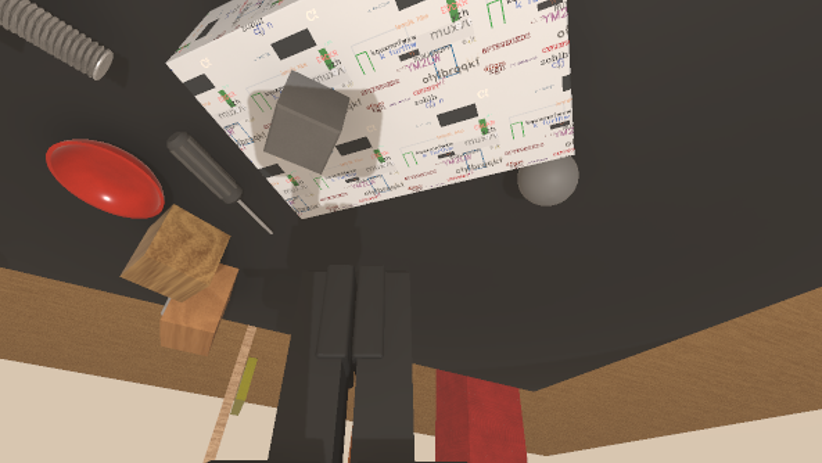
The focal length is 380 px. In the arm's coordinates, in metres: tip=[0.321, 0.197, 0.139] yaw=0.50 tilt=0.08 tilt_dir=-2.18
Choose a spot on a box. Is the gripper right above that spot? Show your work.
Box: at (401, 85)
Where the gripper would land: (388, 90)
Error right in the image ~ 0.006 m
Error up in the image ~ 0.002 m
Image right, in the arm's axes = (cos(yaw), sin(yaw)) = (cos(0.50), sin(0.50)) = (0.878, 0.479)
Image up, in the arm's axes = (-sin(yaw), cos(yaw)) = (-0.479, 0.878)
Move = error right * image right + error up * image up = 0.006 * (0.878, 0.479) + 0.002 * (-0.479, 0.878) = (0.004, 0.005) m
Target = tip + move = (0.321, 0.197) + (0.004, 0.005) = (0.325, 0.202) m
Distance to move = sqrt(0.004**2 + 0.005**2) = 0.006 m
Lined up (within 0.02 m)? 0.006 < 0.02, so yes
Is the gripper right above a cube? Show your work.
Cube: at (307, 122)
Where the gripper would land: (388, 90)
Error right in the image ~ -0.033 m
Error up in the image ~ 0.000 m
Image right, in the arm's axes = (cos(yaw), sin(yaw)) = (cos(0.50), sin(0.50)) = (0.878, 0.479)
Image up, in the arm's axes = (-sin(yaw), cos(yaw)) = (-0.479, 0.878)
Move = error right * image right + error up * image up = -0.033 * (0.878, 0.479) + 0.000 * (-0.479, 0.878) = (-0.029, -0.016) m
Target = tip + move = (0.321, 0.197) + (-0.029, -0.016) = (0.292, 0.181) m
Distance to move = sqrt((-0.029)**2 + (-0.016)**2) = 0.033 m
Lined up (within 0.02 m)? 0.033 >= 0.02, so no
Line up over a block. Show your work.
Block: at (176, 255)
Where the gripper would land: (388, 90)
Error right in the image ~ -0.190 m
Error up in the image ~ -0.175 m
Image right, in the arm's axes = (cos(yaw), sin(yaw)) = (cos(0.50), sin(0.50)) = (0.878, 0.479)
Image up, in the arm's axes = (-sin(yaw), cos(yaw)) = (-0.479, 0.878)
Move = error right * image right + error up * image up = -0.190 * (0.878, 0.479) + (-0.175) * (-0.479, 0.878) = (-0.083, -0.245) m
Target = tip + move = (0.321, 0.197) + (-0.083, -0.245) = (0.238, -0.048) m
Distance to move = sqrt((-0.083)**2 + (-0.245)**2) = 0.259 m
Lined up to begin with (within 0.02 m)? 0.259 >= 0.02, so no
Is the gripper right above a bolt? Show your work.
Bolt: at (32, 29)
Where the gripper would land: (388, 90)
Error right in the image ~ -0.190 m
Error up in the image ~ 0.008 m
Image right, in the arm's axes = (cos(yaw), sin(yaw)) = (cos(0.50), sin(0.50)) = (0.878, 0.479)
Image up, in the arm's axes = (-sin(yaw), cos(yaw)) = (-0.479, 0.878)
Move = error right * image right + error up * image up = -0.190 * (0.878, 0.479) + 0.008 * (-0.479, 0.878) = (-0.171, -0.084) m
Target = tip + move = (0.321, 0.197) + (-0.171, -0.084) = (0.150, 0.113) m
Distance to move = sqrt((-0.171)**2 + (-0.084)**2) = 0.191 m
Lined up (within 0.02 m)? 0.191 >= 0.02, so no
